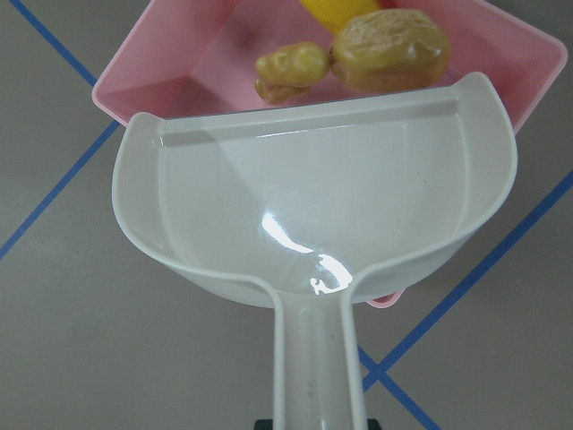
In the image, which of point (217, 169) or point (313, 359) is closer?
point (313, 359)

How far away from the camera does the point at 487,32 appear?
1.135 ft

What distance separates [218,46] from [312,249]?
0.316 meters

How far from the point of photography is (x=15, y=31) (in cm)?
52.2

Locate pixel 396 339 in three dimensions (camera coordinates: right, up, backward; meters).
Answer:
(0.106, -0.119, -0.403)

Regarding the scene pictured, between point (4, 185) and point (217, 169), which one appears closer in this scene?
point (217, 169)

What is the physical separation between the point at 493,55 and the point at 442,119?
0.508ft

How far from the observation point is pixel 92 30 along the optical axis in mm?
498

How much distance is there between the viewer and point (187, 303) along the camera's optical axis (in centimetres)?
45.0

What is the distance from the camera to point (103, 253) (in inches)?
18.69

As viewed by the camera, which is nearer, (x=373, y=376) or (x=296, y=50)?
(x=296, y=50)

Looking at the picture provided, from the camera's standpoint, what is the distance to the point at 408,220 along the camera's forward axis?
0.787 ft

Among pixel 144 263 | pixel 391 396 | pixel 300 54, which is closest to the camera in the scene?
pixel 300 54

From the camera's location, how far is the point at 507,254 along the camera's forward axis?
1.276 ft

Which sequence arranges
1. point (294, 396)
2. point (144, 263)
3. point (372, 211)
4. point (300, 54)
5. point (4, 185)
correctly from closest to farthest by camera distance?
point (294, 396)
point (372, 211)
point (300, 54)
point (144, 263)
point (4, 185)

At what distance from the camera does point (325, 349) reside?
0.155 meters

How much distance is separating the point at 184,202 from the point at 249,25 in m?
0.281

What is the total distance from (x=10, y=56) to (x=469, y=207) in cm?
56.9

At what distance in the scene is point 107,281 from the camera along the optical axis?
471mm

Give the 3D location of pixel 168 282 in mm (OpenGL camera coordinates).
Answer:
(-129, -71, -456)

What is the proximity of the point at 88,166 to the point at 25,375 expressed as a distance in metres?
0.256

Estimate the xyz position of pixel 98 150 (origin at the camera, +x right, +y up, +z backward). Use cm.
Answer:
(-22.0, 7.9, -48.6)

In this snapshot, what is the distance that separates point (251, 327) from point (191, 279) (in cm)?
26.1
